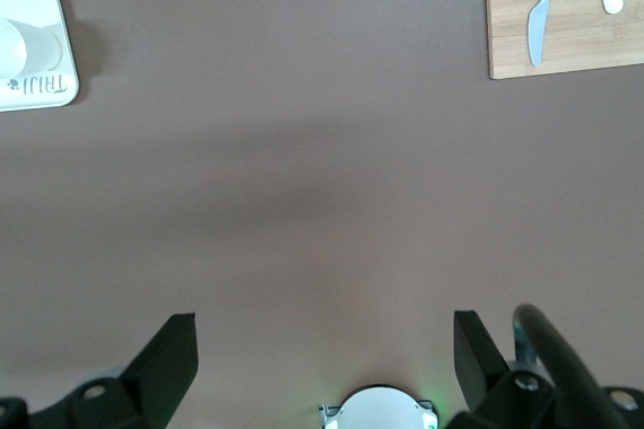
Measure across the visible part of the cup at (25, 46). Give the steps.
Physical span ≈ 6.3 cm
Endpoints: (25, 24), (25, 76)
Apparent span = 76 − 24 = 52 px
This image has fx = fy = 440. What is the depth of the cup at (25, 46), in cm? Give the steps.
Distance = focal length × physical span / apparent span = 440 × 6.3 / 52 = 53.3 cm
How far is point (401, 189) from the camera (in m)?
0.64
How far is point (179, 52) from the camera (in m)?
0.60
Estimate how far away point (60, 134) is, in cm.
62.6
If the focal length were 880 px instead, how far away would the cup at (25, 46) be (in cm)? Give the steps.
Distance = focal length × physical span / apparent span = 880 × 6.3 / 52 = 106.6 cm
